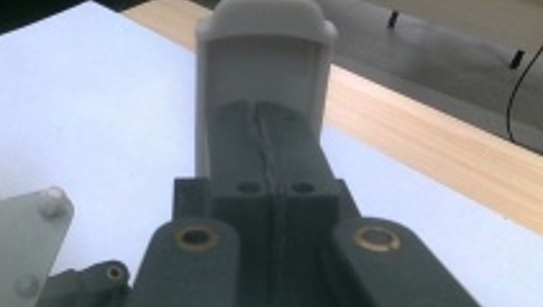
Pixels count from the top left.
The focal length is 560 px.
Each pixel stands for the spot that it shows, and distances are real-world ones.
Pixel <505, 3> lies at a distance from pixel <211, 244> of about 142.9 centimetres.
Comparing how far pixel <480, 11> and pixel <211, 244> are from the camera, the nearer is pixel <211, 244>.
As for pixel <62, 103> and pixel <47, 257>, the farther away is pixel <62, 103>.
